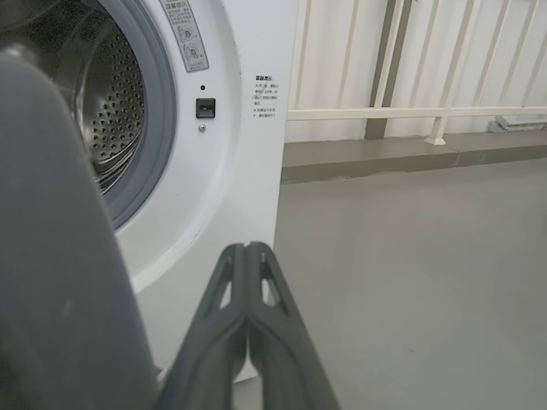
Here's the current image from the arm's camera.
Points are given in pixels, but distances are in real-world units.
<question>Distance between the spot at pixel [156, 316] and the spot at pixel [371, 130] please</question>
<answer>148.4 centimeters</answer>
<question>What distance separates the spot at pixel [283, 42] from the railing bars at pixel [446, 114]?</question>
<answer>143.2 centimeters</answer>
<question>Would you say the railing bars at pixel [446, 114] lies more than 370 centimeters from where the camera is? Write 1 for yes and 0 for no.</question>
<answer>0</answer>
<question>The spot at pixel [506, 398] — depth?</question>
<answer>69.7 centimeters</answer>
<question>In the actual world, the spot at pixel [421, 345] is how far from the spot at pixel [506, 398]?</question>
<answer>15.2 centimeters</answer>
<question>closer to camera: the spot at pixel [371, 130] or the spot at pixel [283, 42]?</question>
<answer>The spot at pixel [283, 42]</answer>
<question>Camera distance of the spot at pixel [421, 345]?</question>
<answer>78.6 centimeters</answer>
